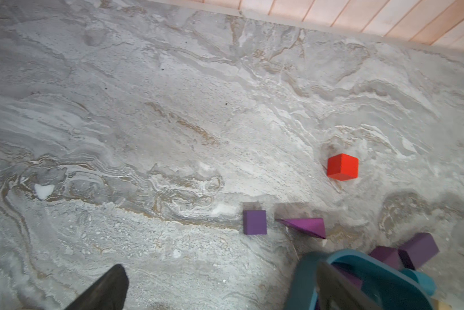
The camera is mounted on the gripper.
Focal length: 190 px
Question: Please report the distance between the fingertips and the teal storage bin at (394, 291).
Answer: roughly 29.4 cm

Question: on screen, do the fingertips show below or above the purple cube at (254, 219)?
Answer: below

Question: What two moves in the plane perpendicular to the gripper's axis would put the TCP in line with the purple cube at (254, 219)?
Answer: 4.5 cm to the right and 9.1 cm down

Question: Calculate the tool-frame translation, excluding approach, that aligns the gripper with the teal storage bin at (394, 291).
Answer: 22.8 cm to the right and 16.4 cm down

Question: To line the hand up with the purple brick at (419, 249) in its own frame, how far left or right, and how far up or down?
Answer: 30.5 cm to the right and 15.5 cm down

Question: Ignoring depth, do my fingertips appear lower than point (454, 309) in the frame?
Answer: no

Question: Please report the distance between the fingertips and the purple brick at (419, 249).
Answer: roughly 37.0 cm

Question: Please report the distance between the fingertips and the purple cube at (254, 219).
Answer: roughly 16.7 cm

